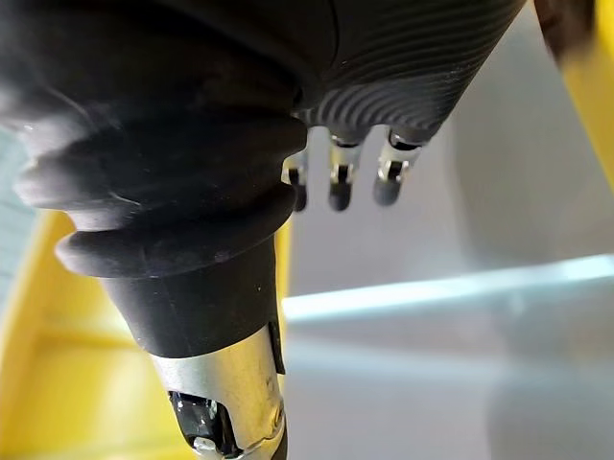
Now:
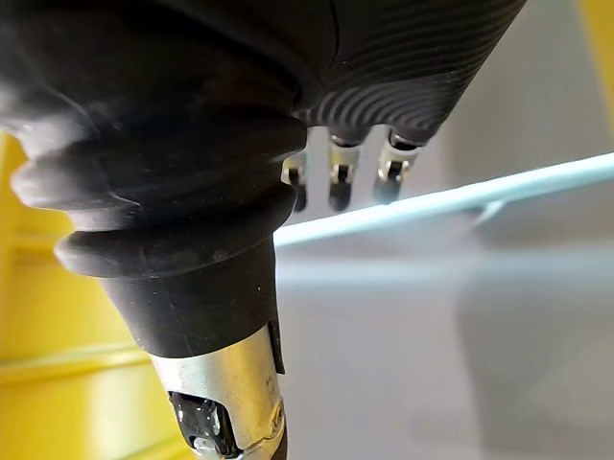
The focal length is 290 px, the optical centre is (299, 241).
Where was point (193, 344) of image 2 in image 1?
on the gripper
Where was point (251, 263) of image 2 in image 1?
on the gripper
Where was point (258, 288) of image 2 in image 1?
on the gripper
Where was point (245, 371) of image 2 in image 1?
on the gripper
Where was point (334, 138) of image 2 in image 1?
on the gripper
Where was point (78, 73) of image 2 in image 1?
on the gripper
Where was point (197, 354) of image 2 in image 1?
on the gripper
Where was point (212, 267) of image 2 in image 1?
on the gripper
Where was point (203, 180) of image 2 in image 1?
on the gripper
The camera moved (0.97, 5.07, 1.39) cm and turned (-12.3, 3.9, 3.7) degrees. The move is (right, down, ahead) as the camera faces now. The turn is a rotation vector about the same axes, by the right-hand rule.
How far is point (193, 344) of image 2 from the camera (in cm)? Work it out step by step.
In image 1: it moves with the camera, so can't triangulate
Depth by eye: about 7.3 cm
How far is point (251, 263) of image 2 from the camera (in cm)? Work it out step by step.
In image 1: it moves with the camera, so can't triangulate
Depth by eye: about 6.9 cm
